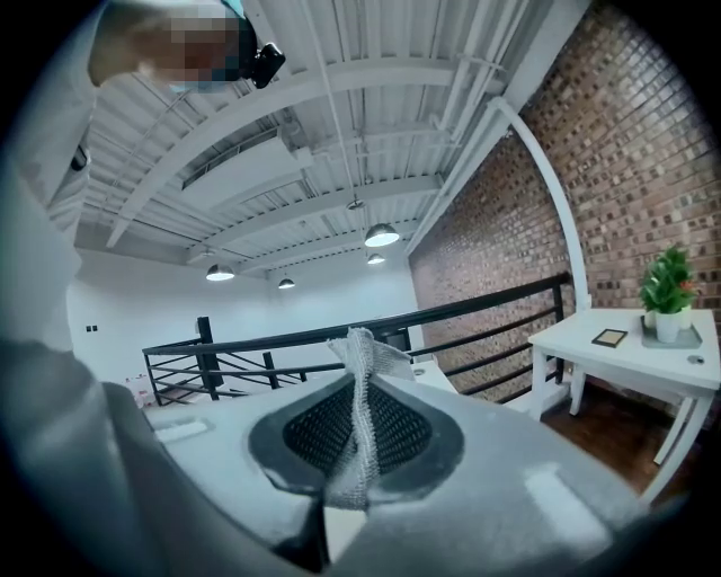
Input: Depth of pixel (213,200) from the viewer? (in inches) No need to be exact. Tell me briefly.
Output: The camera sees pixel (213,200) at a depth of 61in.
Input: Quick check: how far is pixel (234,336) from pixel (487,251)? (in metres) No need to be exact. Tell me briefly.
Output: A string stretched from pixel (234,336) to pixel (487,251) would measure 5.79m.
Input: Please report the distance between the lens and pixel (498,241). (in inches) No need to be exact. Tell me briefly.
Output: In camera coordinates, pixel (498,241) has a depth of 65in.
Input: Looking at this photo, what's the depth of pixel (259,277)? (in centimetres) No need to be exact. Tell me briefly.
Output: From the viewpoint of this photo, pixel (259,277) is 541cm away.
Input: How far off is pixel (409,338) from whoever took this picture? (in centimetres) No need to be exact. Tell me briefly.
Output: Seen from the camera, pixel (409,338) lies at a depth of 638cm.
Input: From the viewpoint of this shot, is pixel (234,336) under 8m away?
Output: yes
